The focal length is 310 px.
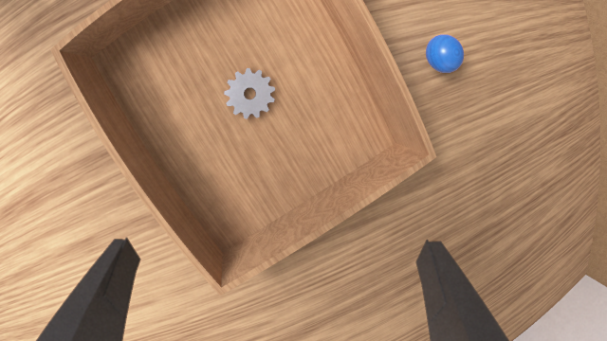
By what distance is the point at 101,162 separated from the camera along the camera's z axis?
253 millimetres

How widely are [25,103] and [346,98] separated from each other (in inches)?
12.66

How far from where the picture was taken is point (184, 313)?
1.008 ft

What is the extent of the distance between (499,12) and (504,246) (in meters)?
0.326

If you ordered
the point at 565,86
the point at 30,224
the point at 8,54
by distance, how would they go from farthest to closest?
1. the point at 565,86
2. the point at 30,224
3. the point at 8,54

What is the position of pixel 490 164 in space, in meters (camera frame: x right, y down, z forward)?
(0.236, -0.008, 0.348)

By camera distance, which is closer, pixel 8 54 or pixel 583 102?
pixel 8 54

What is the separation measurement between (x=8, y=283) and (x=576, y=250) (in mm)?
960

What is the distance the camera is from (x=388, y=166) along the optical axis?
0.273m

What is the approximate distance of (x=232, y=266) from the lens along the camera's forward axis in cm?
26.0

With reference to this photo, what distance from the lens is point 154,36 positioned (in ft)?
0.773

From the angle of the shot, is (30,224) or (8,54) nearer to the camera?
(8,54)

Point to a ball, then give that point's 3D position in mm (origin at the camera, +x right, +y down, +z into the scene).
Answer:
(445, 53), at (134, -110, 262)

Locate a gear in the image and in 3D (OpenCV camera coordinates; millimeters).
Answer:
[256,100], at (-40, -60, 262)

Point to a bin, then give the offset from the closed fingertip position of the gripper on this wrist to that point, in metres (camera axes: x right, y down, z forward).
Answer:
[229,159], offset (-0.056, -0.040, 0.168)

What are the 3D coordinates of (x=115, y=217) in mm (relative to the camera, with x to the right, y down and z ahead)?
(-184, 46, 268)

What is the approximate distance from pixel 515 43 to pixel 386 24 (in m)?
0.196

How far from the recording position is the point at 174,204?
253 millimetres

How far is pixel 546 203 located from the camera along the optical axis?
15.67 inches

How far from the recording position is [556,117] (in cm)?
36.3
